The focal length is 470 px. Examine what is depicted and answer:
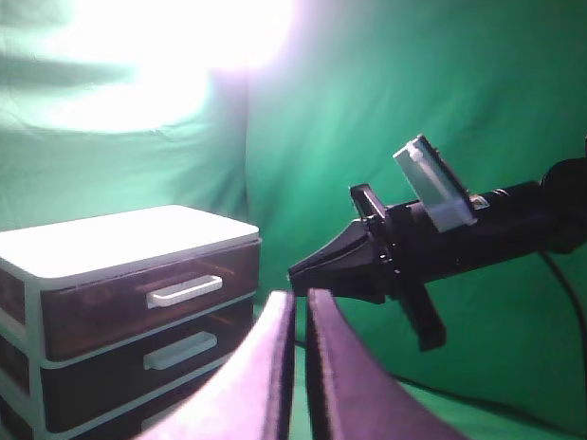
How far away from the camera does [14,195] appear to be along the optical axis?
683 millimetres

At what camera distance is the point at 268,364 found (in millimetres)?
83

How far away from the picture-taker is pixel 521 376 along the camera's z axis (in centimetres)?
74.7

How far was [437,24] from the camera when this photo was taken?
0.695 metres

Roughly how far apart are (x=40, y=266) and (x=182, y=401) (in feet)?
0.917

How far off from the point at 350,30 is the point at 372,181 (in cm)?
25.7

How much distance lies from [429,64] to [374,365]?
71.1 centimetres

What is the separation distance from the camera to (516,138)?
0.666m

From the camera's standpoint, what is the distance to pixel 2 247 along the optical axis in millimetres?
605

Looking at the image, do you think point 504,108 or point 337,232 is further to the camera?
point 337,232

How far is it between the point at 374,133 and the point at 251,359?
742mm

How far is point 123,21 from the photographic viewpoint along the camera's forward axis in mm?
753

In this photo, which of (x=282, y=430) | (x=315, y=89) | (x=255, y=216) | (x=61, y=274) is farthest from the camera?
(x=255, y=216)

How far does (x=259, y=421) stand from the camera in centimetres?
6.6

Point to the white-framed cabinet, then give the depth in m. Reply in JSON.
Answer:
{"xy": [124, 239], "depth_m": 0.662}

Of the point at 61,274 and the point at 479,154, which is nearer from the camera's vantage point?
the point at 61,274

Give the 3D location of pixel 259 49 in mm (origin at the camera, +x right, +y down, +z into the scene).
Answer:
(-66, -330, 896)

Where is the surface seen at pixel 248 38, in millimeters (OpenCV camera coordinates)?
(-87, -355, 903)
